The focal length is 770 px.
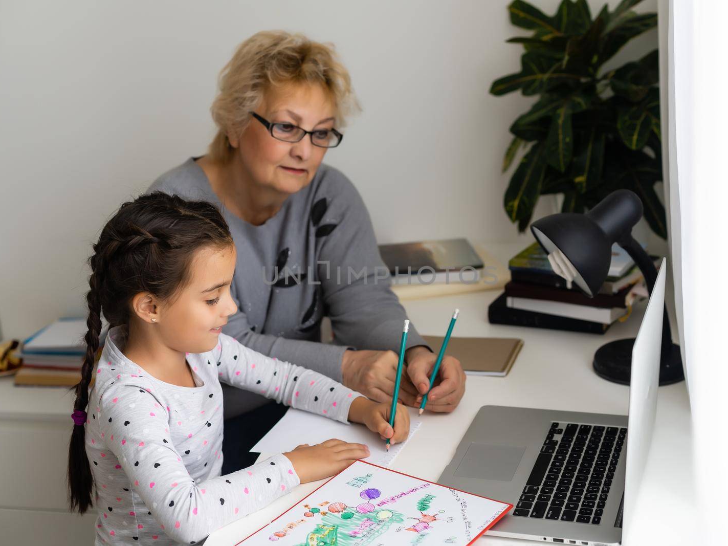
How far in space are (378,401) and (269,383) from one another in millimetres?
192

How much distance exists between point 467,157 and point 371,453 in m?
1.17

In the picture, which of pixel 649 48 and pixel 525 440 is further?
pixel 649 48

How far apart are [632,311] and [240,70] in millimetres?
973

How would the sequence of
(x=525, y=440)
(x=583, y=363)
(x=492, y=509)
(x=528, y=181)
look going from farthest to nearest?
(x=528, y=181) > (x=583, y=363) > (x=525, y=440) > (x=492, y=509)

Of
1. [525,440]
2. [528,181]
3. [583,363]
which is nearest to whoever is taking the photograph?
[525,440]

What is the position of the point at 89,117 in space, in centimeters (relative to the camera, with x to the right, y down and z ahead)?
(-74, -42, 211)

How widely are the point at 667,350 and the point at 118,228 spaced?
36.7 inches

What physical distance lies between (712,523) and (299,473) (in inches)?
20.9

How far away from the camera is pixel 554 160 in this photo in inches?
69.4

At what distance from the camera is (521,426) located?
1216 millimetres

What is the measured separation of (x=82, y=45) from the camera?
6.74 feet

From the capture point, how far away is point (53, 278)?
7.31 ft

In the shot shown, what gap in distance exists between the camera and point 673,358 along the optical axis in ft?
4.41

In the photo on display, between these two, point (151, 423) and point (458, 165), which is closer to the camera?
point (151, 423)

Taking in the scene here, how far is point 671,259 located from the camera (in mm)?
1537

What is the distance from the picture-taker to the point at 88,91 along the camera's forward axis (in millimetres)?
2092

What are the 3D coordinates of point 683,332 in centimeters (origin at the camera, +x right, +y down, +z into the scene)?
(46, 9, 111)

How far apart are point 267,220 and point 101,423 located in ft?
2.28

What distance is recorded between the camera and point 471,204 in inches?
85.4

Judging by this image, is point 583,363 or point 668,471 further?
point 583,363

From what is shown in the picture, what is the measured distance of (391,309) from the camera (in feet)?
5.39

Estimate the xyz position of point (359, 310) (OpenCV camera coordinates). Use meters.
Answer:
(-0.01, 0.08, 1.66)
